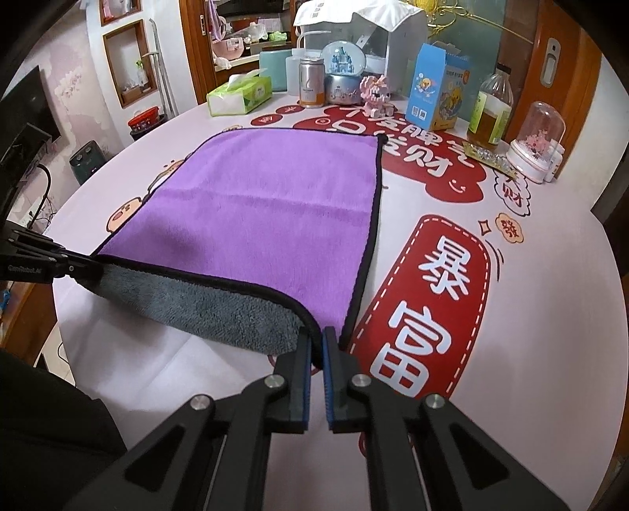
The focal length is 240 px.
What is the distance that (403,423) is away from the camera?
0.173ft

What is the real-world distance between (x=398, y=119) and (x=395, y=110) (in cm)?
6.5

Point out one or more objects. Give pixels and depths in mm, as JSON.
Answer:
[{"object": "tissue box", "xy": [240, 96], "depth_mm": 376}, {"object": "grey underside", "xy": [205, 307], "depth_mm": 140}]

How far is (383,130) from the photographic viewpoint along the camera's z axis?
36.4cm

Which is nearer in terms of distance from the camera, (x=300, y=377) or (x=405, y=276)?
(x=300, y=377)

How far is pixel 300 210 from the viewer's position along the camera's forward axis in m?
0.24

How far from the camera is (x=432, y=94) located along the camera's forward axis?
1.026ft

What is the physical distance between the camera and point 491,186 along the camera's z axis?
28.9cm

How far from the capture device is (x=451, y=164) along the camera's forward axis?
311 millimetres

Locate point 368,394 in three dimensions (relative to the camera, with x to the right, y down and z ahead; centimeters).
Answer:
(1.6, 3.8, 6.7)

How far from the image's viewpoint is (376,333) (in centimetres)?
17.5

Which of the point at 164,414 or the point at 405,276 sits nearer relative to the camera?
the point at 164,414

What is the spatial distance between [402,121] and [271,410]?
1.680 ft

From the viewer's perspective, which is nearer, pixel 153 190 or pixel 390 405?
pixel 390 405

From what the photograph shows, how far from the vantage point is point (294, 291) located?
7.48 inches

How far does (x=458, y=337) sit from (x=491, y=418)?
81mm

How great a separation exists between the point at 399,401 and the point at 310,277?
0.461 feet

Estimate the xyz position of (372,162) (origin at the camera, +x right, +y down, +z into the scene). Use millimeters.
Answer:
(75, -144, 290)
